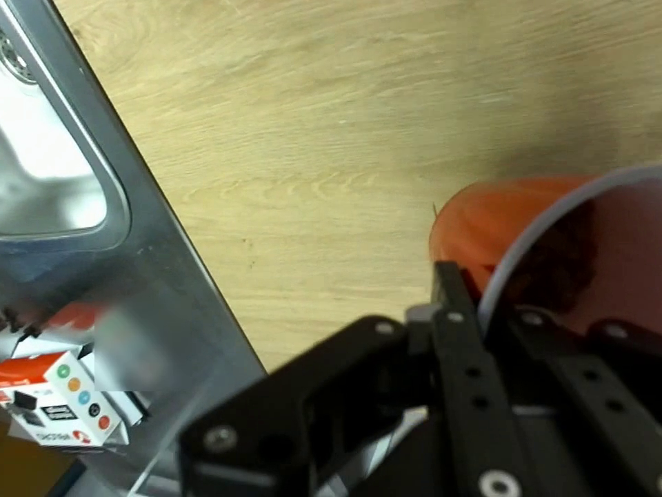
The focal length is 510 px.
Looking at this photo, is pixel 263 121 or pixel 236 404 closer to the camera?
pixel 236 404

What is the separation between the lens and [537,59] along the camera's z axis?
1.051 feet

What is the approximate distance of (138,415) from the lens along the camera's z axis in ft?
3.153

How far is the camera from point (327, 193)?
45.7cm

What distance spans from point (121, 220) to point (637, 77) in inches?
21.07

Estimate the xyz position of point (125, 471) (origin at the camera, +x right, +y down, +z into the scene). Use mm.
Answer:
(-476, 518, 1206)

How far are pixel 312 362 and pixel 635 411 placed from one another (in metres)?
0.061

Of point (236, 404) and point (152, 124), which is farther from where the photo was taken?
point (152, 124)

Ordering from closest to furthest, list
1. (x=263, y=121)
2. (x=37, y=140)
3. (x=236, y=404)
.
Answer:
(x=236, y=404)
(x=263, y=121)
(x=37, y=140)

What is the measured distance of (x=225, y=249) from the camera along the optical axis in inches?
22.21

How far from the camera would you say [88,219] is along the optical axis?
0.646 metres

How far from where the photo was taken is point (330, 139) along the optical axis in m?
0.420

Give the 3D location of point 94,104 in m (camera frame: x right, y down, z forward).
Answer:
(-0.229, -0.140, 0.508)

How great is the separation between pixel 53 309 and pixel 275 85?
0.616 metres

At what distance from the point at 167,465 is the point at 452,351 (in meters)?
0.057

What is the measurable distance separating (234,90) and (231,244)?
0.597ft

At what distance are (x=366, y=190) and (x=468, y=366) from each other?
1.143 feet

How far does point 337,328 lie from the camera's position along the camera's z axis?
56.9cm

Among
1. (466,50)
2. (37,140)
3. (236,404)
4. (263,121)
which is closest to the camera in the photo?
(236,404)

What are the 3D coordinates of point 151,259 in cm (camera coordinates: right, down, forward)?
(-21.9, 1.4, 63.5)

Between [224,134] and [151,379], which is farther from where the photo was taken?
[151,379]

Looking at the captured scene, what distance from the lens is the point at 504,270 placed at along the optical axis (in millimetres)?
131

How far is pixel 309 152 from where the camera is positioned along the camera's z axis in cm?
43.8
